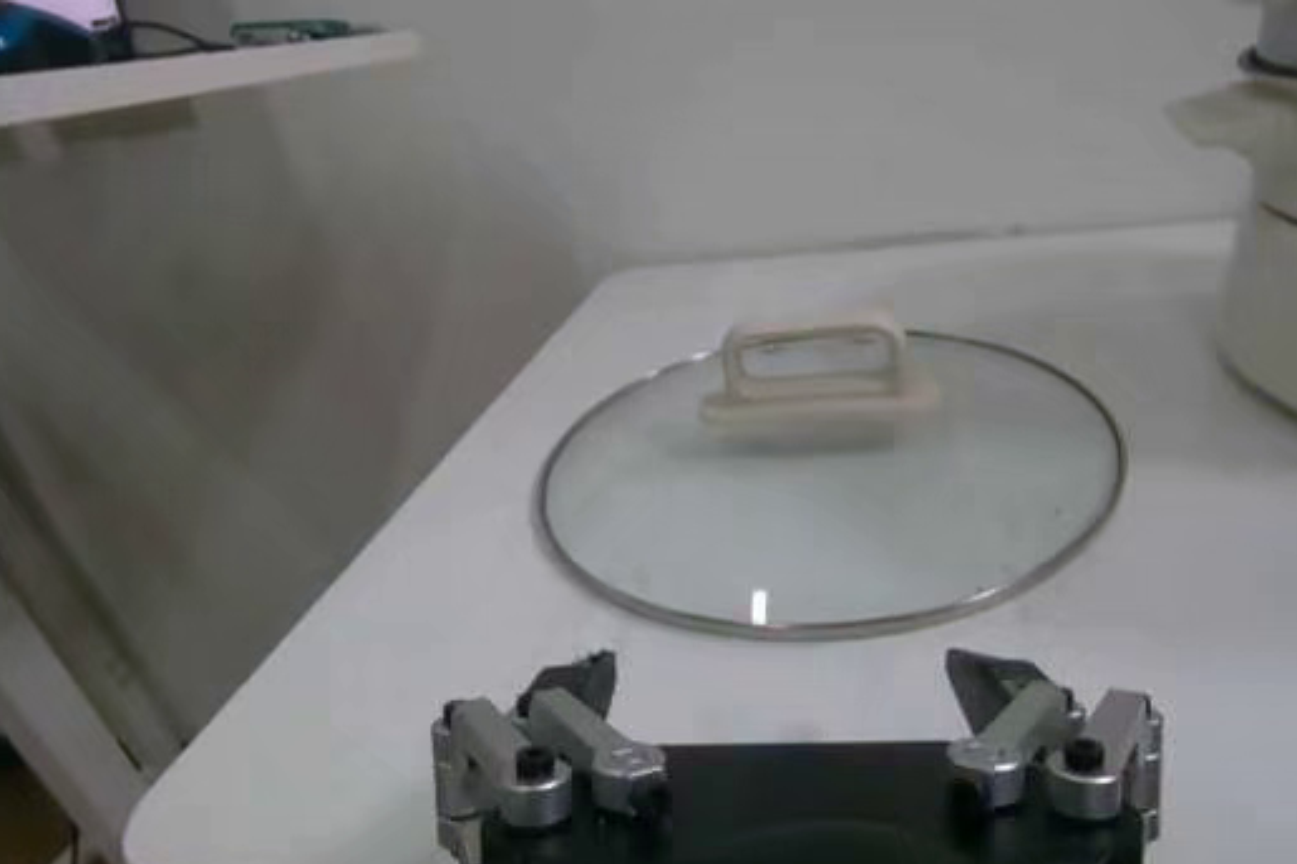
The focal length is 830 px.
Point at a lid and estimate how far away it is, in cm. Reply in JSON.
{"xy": [779, 500], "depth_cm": 37.9}
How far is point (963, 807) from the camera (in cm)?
15.7
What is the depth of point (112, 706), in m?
1.109
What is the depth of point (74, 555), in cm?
104.3
